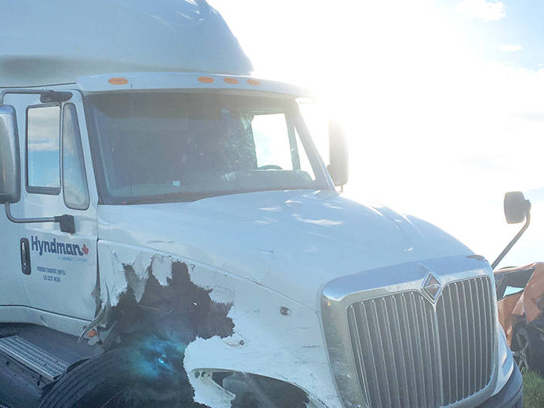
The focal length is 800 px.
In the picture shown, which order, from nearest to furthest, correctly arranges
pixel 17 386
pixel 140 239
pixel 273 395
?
pixel 273 395
pixel 140 239
pixel 17 386

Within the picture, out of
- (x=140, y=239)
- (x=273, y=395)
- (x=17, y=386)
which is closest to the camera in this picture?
(x=273, y=395)

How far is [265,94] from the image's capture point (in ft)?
21.8

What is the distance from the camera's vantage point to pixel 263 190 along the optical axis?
19.4 feet

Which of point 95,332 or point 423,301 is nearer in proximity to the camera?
point 423,301

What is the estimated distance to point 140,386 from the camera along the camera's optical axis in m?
5.12

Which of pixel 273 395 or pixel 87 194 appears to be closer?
pixel 273 395

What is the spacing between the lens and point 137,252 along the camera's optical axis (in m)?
5.27

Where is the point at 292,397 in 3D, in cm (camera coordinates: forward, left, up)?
(448, -12, -109)

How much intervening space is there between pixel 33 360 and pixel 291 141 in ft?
8.92

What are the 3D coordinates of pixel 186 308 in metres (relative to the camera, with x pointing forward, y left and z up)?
(4.96, 0.53, -0.65)

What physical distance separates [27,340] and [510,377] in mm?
3880

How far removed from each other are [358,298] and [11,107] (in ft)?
9.63

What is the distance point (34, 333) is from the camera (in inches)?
268

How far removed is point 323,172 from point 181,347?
7.60 ft

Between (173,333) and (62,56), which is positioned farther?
(62,56)

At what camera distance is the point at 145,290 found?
5221mm

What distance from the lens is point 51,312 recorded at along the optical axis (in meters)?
6.38

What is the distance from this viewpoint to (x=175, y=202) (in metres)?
5.46

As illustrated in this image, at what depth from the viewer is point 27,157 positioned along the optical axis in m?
6.35

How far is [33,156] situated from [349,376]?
3.29 metres

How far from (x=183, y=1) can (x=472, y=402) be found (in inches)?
178

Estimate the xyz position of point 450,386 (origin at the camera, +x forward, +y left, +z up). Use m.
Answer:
(4.78, -1.07, -1.10)
